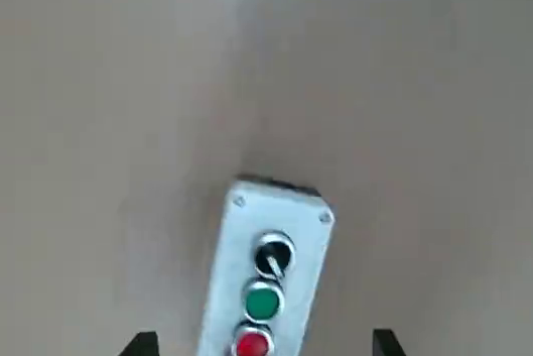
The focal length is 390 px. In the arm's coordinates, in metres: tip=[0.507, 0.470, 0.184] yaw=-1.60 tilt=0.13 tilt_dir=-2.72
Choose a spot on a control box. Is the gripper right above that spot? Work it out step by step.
Control box: at (276, 224)
Going straight down, the gripper lands at: (268, 250)
Offset right in the picture ≈ 0.006 m
Offset up in the picture ≈ 0.014 m
Picture right, in the arm's axes = (cos(yaw), sin(yaw)) = (cos(-1.60), sin(-1.60)) = (-0.029, -1.000)
Picture up, in the arm's axes = (-sin(yaw), cos(yaw)) = (1.000, -0.029)
Move = offset right × picture right + offset up × picture up = 0.006 × (-0.029, -1.000) + 0.014 × (1.000, -0.029) = (0.014, -0.006) m
Goal = tip + move = (0.507, 0.470) + (0.014, -0.006) = (0.521, 0.464) m
Distance to move = √(0.014² + (-0.006)²) = 0.015 m
Lined up (within 0.02 m)? 0.015 < 0.02, so yes
